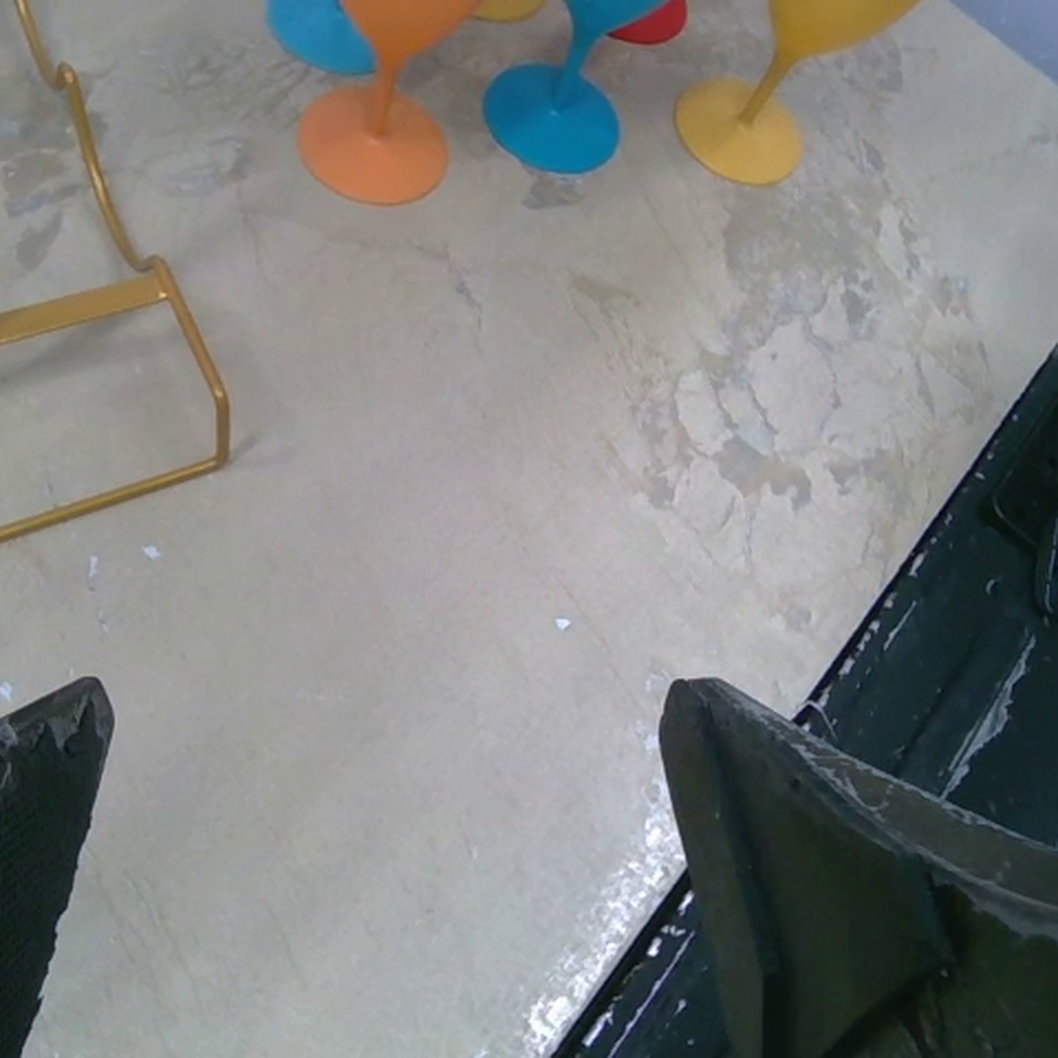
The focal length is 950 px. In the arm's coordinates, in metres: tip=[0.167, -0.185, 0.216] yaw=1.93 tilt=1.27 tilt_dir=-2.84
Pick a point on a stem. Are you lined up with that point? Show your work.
Stem: at (781, 60)
Going straight down, the gripper lands at: (316, 850)
Error right in the image ~ 0.198 m
Error up in the image ~ 0.369 m
Image right, in the arm's axes = (cos(yaw), sin(yaw)) = (cos(1.93), sin(1.93)) = (-0.352, 0.936)
Image up, in the arm's axes = (-sin(yaw), cos(yaw)) = (-0.936, -0.352)
Move = error right * image right + error up * image up = 0.198 * (-0.352, 0.936) + 0.369 * (-0.936, -0.352) = (-0.415, 0.055) m
Target = tip + move = (0.167, -0.185) + (-0.415, 0.055) = (-0.248, -0.130) m
Distance to move = sqrt((-0.415)**2 + 0.055**2) = 0.419 m
Lined up (within 0.02 m)? 0.419 >= 0.02, so no
